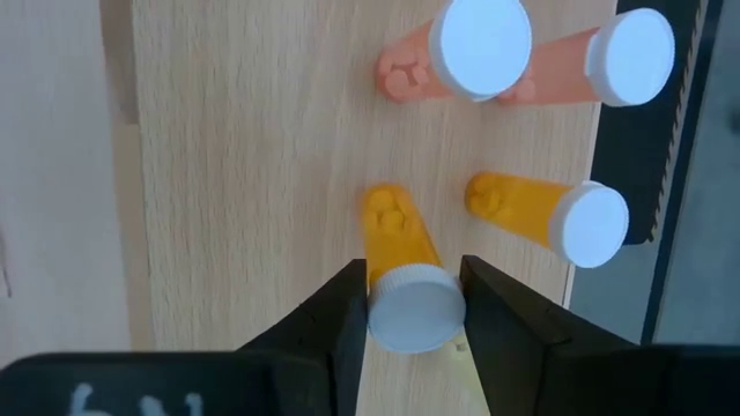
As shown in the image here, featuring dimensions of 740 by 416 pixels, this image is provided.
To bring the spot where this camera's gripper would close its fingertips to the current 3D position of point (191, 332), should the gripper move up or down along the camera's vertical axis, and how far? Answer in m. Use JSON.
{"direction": "down", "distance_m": 0.030}

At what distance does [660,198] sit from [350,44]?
66.36 inches

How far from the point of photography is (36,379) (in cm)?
3.7

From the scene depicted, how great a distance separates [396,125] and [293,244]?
64 mm

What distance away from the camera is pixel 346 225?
0.518ft

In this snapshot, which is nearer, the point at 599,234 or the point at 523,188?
the point at 599,234

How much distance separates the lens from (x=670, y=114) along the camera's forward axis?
1332mm

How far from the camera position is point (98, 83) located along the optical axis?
16.0 centimetres

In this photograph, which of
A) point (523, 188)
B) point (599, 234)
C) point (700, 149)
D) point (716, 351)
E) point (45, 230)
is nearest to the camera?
point (716, 351)

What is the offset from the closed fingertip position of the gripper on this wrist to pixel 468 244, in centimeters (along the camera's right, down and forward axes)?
(3.3, -0.2, 6.7)

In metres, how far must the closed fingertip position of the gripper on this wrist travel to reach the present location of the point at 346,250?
0.06

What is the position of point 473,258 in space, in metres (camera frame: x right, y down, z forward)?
(0.027, 0.013, 0.104)

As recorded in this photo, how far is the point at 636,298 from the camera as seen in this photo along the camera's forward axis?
150.0 cm

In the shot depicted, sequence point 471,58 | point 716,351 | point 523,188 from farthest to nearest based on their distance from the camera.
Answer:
point 523,188
point 471,58
point 716,351

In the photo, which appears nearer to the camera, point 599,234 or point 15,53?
point 599,234

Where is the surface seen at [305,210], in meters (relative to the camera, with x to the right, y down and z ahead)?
(-0.028, 0.000, 0.152)

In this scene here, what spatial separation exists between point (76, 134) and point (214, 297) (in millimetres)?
95

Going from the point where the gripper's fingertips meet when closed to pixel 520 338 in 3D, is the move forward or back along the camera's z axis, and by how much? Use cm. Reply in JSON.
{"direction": "back", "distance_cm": 4.0}

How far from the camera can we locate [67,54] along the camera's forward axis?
0.15 metres

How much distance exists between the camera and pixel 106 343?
182 mm

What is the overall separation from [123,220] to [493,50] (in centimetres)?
17.3

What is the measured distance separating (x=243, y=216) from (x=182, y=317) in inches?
1.82

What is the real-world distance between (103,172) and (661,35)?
0.22 m

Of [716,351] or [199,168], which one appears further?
[199,168]

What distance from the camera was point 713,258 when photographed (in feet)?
5.19

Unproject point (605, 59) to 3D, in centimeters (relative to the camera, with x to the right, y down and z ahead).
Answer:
(6.6, -4.3, 10.7)

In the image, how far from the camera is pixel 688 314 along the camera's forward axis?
5.280 ft
